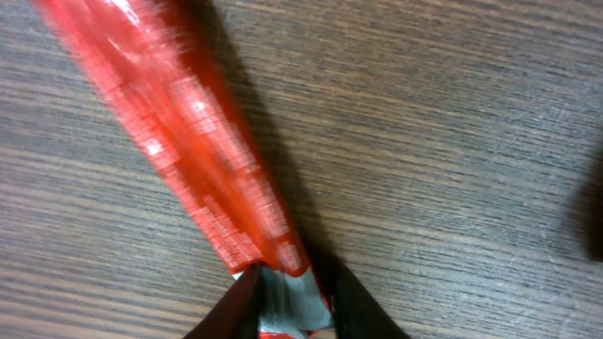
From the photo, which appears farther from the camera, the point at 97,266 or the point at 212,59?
the point at 97,266

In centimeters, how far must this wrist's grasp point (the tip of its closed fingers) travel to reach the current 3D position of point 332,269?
1.1

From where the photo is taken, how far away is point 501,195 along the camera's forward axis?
8.2 cm

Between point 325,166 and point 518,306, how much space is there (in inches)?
3.01

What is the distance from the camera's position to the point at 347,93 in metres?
0.076

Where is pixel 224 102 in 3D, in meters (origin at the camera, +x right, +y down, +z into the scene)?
(-0.018, -0.016, 0.074)

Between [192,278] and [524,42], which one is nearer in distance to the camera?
[524,42]

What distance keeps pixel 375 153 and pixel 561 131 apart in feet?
0.149

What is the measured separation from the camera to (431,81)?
0.073 metres

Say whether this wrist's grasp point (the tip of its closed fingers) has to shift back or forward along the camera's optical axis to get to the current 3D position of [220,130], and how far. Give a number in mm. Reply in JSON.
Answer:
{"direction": "back", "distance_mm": 21}

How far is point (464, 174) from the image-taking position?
8.1cm

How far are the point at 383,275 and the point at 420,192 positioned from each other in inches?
1.16

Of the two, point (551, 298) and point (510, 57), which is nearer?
point (510, 57)

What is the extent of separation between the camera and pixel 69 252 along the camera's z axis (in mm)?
102

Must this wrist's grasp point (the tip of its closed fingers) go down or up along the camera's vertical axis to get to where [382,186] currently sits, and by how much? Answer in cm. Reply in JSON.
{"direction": "up", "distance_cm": 3.0}

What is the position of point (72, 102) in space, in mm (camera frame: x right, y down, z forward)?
(-62, -18, 83)

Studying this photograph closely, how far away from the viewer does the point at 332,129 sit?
7.9 centimetres

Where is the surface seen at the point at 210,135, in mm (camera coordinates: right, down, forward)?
(-21, -8, 75)

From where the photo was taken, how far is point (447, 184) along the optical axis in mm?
82

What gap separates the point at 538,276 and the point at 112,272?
136 millimetres

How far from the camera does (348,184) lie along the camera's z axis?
84mm

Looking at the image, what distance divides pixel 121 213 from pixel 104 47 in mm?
49

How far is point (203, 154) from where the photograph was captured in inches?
3.05

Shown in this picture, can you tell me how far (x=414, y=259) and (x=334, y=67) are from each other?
0.061 meters

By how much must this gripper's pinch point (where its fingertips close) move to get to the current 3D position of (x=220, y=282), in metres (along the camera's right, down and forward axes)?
(-0.026, 0.003, 0.006)
